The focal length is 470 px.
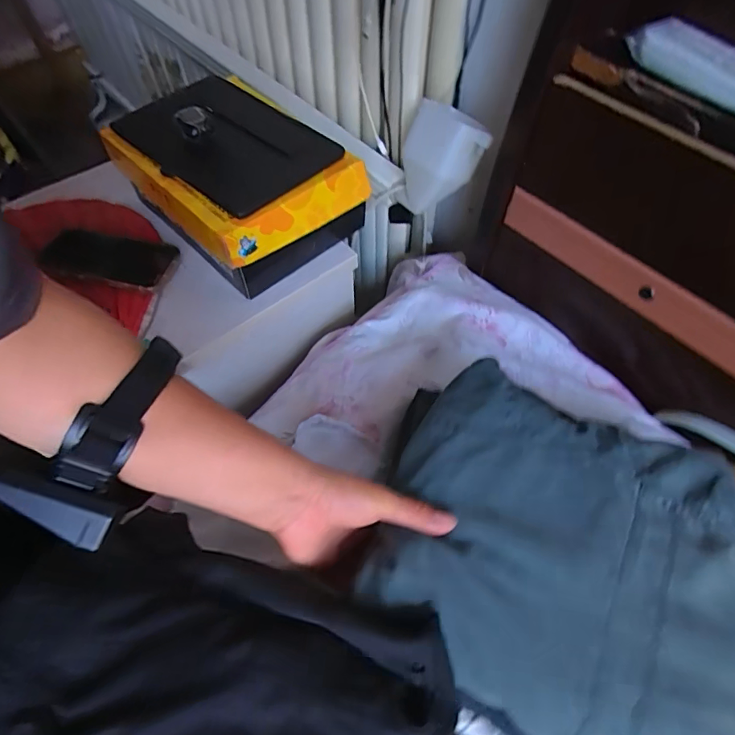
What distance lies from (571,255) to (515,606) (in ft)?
1.323

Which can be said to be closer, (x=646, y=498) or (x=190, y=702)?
(x=190, y=702)

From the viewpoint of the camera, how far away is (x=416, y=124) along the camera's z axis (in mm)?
607

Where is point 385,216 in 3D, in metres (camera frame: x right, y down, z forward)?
(0.029, -0.234, 0.724)

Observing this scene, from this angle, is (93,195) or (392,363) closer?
(392,363)

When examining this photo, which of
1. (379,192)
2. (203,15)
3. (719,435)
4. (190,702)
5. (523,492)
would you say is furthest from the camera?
(203,15)

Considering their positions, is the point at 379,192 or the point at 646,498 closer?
the point at 646,498

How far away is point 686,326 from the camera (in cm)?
49.2

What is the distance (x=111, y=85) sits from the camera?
59.95 inches

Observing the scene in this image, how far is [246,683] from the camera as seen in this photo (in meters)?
0.312

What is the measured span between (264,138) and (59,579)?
517mm

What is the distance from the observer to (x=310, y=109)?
2.436ft

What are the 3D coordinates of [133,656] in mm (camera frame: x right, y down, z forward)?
(-160, 199, 327)

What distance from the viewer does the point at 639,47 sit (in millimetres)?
429

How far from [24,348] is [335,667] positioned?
0.910 ft

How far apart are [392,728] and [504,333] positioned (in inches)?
17.48

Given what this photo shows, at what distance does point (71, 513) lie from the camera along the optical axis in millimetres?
286

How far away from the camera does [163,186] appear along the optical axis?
1.810 ft

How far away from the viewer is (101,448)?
27.9 centimetres

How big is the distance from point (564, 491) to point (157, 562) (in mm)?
337

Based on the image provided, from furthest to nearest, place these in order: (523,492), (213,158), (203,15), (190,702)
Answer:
(203,15) → (213,158) → (523,492) → (190,702)

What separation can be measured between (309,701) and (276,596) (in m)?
0.071

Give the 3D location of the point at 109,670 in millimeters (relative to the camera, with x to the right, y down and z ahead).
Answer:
(-175, 206, 324)
